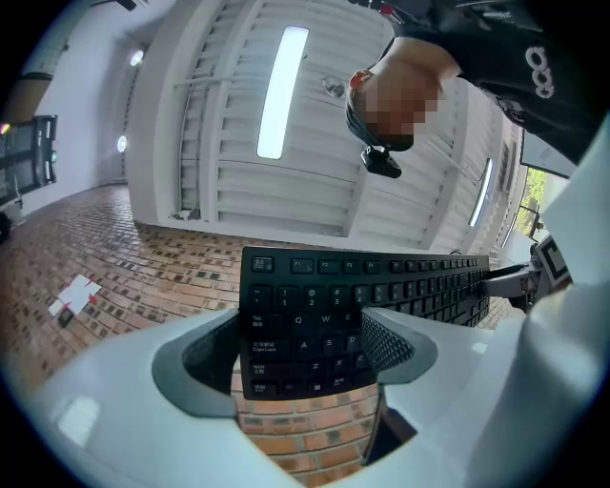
far object the spot at 285,229 vs the letter keys at pixel 310,328:
the spot at 285,229
farther-by the spot at 283,159 vs the spot at 380,257:
119 cm
Euclidean distance the spot at 285,229 to the spot at 349,365:
157 cm
Euclidean the spot at 262,258–the letter keys at pixel 310,328:
6 cm
spatial distance the spot at 350,363 to the spot at 380,257:
9 cm
the spot at 176,314 z-depth:
44 cm
